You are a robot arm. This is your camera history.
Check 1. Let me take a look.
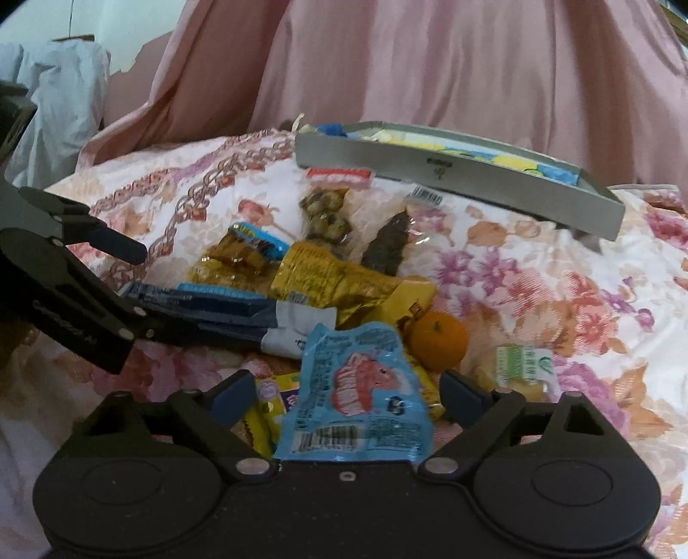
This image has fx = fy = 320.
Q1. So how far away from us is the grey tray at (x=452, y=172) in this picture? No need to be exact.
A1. 265 millimetres

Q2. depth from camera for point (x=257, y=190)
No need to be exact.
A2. 301 millimetres

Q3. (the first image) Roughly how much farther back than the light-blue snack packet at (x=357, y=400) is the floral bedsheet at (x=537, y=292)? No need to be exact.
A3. 74 millimetres

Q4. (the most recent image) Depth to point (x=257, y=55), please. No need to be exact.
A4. 517 millimetres

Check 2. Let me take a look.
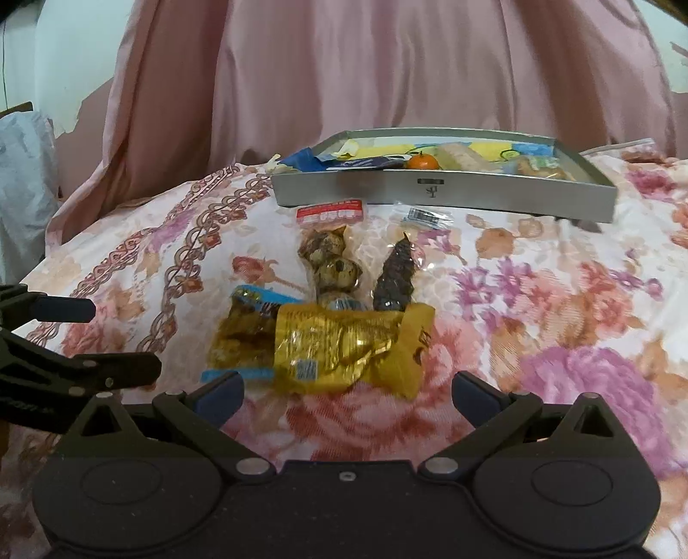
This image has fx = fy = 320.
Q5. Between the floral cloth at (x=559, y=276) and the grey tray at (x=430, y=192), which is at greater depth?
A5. the grey tray

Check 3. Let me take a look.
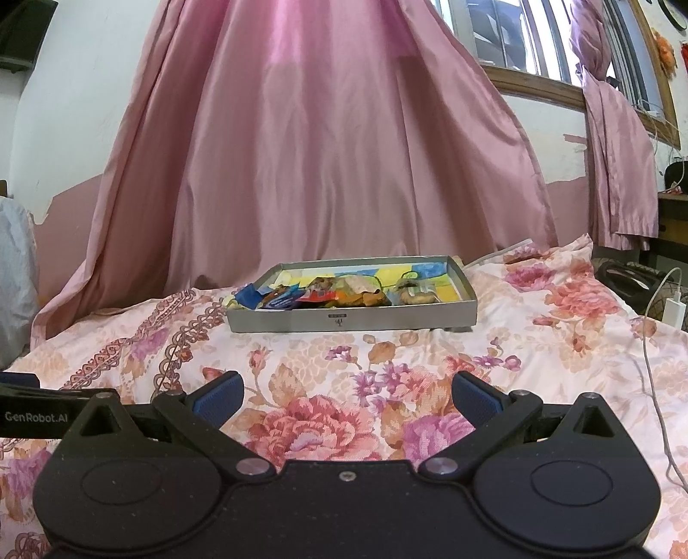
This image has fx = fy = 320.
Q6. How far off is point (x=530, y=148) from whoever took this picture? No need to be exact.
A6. 491 millimetres

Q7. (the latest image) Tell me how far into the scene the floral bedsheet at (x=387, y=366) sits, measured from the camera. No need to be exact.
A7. 366 millimetres

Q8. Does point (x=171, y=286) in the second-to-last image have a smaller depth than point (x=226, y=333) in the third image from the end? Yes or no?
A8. no

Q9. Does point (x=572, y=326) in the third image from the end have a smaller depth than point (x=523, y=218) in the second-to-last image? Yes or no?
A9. yes

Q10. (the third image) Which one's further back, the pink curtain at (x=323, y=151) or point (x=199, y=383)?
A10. the pink curtain at (x=323, y=151)

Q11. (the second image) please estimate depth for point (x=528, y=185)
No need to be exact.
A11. 233 millimetres

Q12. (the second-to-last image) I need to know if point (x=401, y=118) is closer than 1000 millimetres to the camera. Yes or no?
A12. yes

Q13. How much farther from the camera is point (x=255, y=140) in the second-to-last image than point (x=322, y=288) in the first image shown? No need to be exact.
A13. 343 millimetres

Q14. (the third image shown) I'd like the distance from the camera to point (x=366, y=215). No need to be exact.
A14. 721 millimetres

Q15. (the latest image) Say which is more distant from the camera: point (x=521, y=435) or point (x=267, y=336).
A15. point (x=267, y=336)

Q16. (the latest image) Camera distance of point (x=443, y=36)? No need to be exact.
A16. 485 millimetres

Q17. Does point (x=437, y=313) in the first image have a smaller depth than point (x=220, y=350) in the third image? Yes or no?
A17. yes

